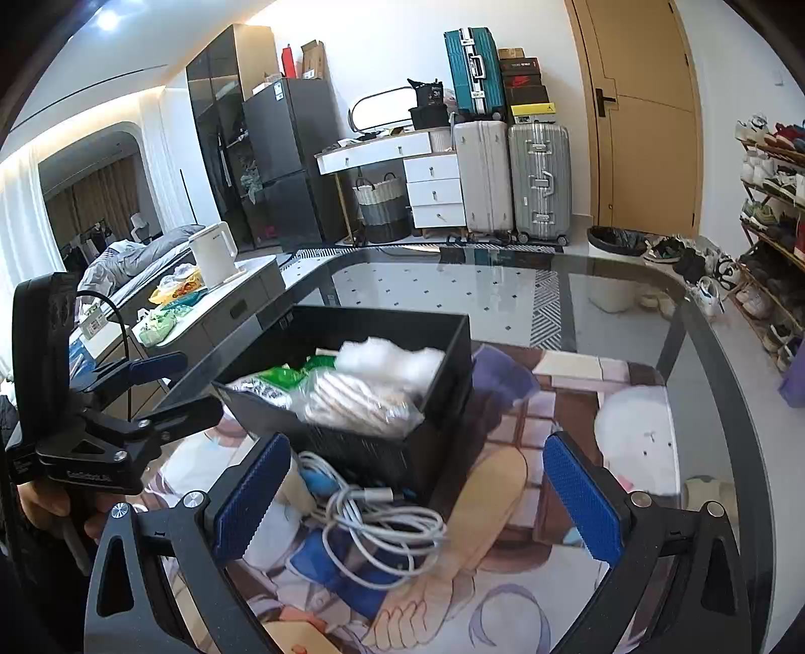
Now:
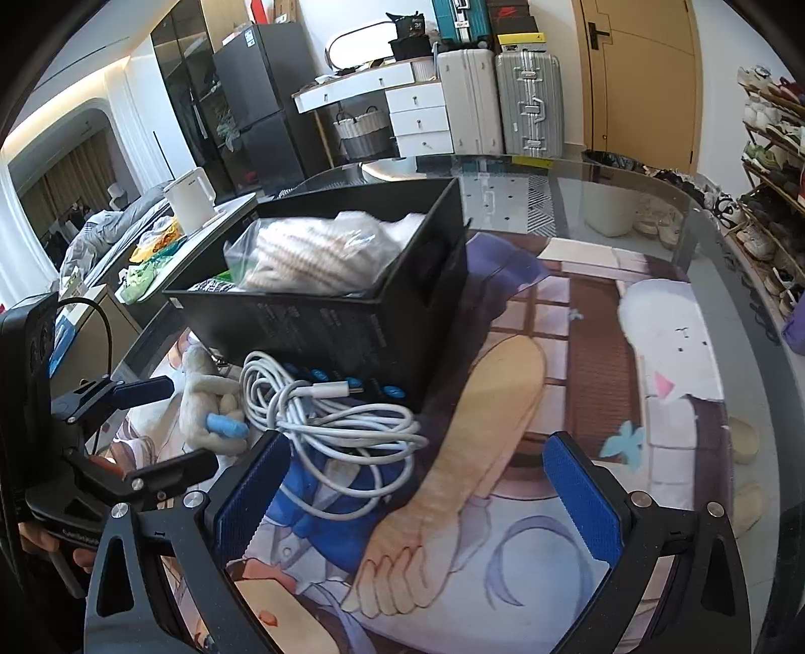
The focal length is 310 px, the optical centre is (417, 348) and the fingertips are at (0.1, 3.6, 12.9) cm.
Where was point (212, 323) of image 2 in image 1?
[262, 424]
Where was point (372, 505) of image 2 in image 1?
[404, 580]
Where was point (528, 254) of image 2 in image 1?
[524, 369]
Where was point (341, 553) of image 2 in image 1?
[364, 605]
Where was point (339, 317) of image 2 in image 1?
[376, 448]
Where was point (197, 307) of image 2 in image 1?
[248, 409]
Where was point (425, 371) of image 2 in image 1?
[432, 477]
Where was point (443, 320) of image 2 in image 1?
[449, 435]
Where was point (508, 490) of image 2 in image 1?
[490, 565]
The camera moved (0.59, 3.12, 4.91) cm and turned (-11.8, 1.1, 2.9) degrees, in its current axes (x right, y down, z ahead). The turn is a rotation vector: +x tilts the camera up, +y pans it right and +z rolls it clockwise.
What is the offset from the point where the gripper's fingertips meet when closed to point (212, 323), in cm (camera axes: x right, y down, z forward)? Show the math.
In image 1: (262, 424)
Lens distortion: too large to triangulate
Depth by eye ≈ 15.7 cm
Right of the camera ≈ -12.5 cm
Down from the camera ≈ -1.5 cm
From the fingertips = (right, down, depth) - fingertips = (-12.5, -1.5, 15.7) - (0.1, 3.6, 12.9) = (-12.6, -5.1, 2.8) cm
Between the fingers? no
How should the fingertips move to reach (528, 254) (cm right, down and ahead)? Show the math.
In image 1: (524, 369)
Lens distortion: too large to triangulate
Depth by eye ≈ 22.4 cm
Right of the camera ≈ 8.7 cm
Down from the camera ≈ -7.4 cm
From the fingertips = (right, down, depth) - fingertips = (8.7, -7.4, 22.4) - (0.1, 3.6, 12.9) = (8.6, -11.0, 9.5) cm
Between the fingers? no
